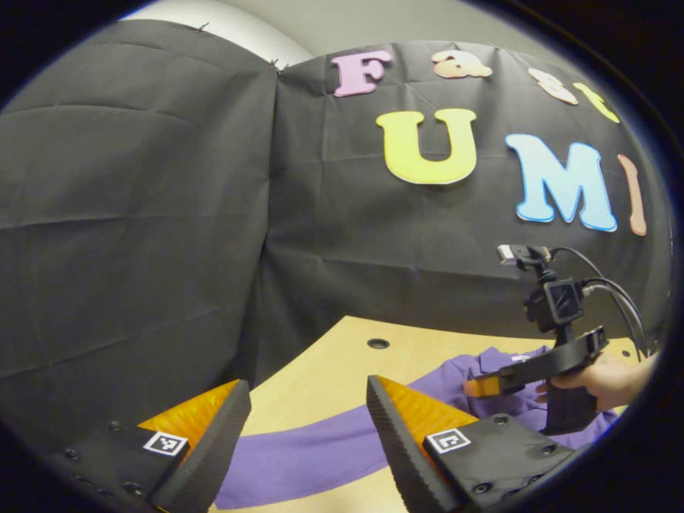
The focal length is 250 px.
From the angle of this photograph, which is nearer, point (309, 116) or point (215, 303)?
point (215, 303)

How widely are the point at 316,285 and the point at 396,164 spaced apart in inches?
23.97

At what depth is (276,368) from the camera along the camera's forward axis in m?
1.114

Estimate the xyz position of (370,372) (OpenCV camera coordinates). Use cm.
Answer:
(6.5, 26.6, 45.2)

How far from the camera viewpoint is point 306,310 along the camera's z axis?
1.012m

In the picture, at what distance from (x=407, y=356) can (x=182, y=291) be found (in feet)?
2.415

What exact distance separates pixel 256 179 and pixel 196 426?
1.124 metres

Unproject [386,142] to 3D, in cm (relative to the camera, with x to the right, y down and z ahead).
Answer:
(17.7, -48.2, 82.0)

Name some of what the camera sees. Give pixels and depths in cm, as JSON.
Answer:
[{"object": "purple sleeve", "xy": [309, 454], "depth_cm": 22.4}]

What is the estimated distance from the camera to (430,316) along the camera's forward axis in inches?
29.75

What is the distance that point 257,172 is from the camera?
103.0cm

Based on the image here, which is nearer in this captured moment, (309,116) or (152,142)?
(152,142)

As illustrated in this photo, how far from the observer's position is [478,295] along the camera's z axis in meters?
0.680

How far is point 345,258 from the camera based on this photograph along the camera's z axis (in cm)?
90.2

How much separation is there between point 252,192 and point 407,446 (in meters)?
1.112

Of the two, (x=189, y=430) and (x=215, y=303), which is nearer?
(x=189, y=430)

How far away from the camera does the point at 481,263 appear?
0.676 meters

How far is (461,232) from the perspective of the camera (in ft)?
2.315
